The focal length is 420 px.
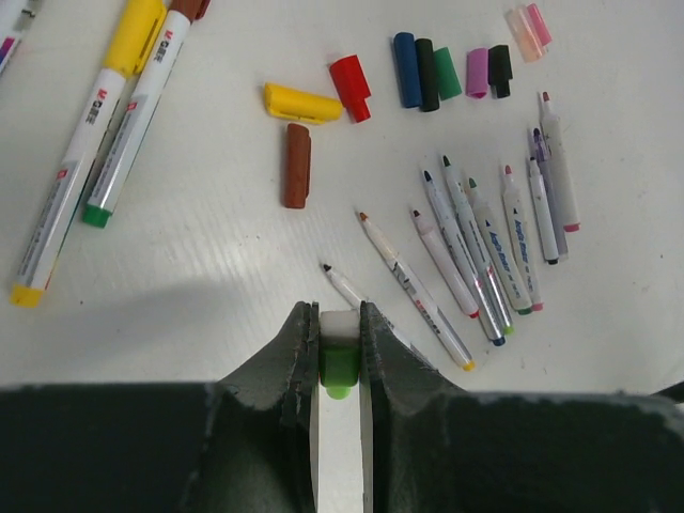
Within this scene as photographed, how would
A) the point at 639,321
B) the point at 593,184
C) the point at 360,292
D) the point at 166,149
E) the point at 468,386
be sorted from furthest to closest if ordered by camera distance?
the point at 639,321
the point at 593,184
the point at 468,386
the point at 360,292
the point at 166,149

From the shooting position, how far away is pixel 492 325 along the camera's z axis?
0.29 metres

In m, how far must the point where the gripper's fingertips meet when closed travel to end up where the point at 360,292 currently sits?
0.09

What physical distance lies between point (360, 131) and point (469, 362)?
16.5 centimetres

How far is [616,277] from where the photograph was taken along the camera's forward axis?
0.39 metres

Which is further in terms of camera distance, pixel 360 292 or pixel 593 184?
pixel 593 184

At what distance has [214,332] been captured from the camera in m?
0.20

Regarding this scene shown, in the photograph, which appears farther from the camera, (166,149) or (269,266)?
(269,266)

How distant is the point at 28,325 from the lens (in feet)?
0.54

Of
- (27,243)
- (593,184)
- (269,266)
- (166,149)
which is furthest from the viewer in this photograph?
(593,184)

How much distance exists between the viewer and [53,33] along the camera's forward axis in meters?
0.17

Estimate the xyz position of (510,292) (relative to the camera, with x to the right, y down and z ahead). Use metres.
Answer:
(0.122, 0.023, 0.304)

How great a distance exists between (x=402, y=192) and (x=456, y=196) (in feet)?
0.13

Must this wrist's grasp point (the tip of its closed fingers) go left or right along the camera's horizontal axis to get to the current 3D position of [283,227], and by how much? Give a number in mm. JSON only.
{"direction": "left", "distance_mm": 31}

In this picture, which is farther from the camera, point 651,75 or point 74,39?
point 651,75

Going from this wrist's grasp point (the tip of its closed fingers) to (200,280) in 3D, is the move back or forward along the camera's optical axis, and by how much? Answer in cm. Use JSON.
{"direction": "forward", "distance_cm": 4.8}

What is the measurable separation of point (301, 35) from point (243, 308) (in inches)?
5.75

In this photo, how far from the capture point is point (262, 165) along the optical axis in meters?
0.21

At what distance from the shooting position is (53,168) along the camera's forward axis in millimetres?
167

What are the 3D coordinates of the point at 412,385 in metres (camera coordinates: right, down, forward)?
(0.013, 0.023, 0.077)

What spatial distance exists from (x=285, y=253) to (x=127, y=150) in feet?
0.28

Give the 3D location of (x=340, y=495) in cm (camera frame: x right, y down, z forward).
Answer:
(-0.1, 13.5, 23.9)

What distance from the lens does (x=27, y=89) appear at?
0.531 feet

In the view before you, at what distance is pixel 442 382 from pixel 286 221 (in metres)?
0.15

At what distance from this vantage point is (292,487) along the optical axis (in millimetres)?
69

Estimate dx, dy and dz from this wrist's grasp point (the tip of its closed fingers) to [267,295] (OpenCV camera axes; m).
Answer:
(-0.038, 0.000, 0.065)

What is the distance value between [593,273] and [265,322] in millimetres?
305
